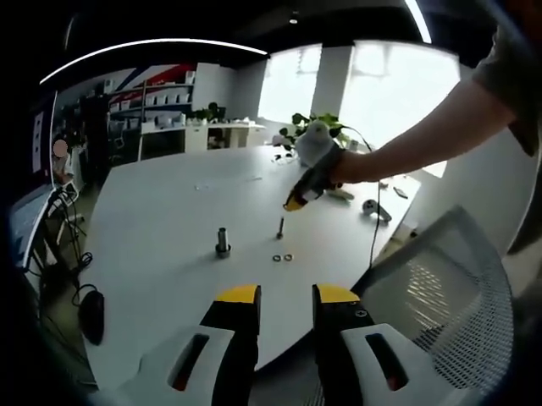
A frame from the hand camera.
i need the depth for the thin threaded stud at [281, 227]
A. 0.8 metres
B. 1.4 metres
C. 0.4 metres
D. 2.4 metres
C.
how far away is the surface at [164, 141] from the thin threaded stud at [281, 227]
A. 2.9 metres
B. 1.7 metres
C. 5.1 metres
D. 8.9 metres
C.
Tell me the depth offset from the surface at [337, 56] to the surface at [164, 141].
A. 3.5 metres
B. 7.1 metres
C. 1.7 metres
C.
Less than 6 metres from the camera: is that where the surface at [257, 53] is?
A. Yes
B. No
A.
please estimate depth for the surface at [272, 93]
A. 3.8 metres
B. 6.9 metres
A.
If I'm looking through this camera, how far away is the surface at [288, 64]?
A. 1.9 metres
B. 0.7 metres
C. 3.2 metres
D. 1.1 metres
C.
